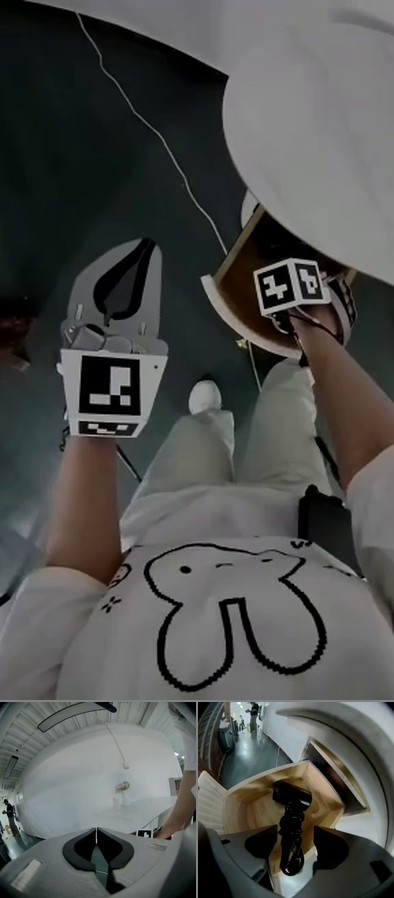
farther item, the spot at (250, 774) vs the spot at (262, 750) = the spot at (262, 750)
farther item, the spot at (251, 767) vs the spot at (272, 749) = the spot at (272, 749)
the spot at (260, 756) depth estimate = 96.3 cm
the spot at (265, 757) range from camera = 98.6 cm
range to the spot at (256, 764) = 87.8 cm
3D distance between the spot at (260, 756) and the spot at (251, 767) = 37.4 cm
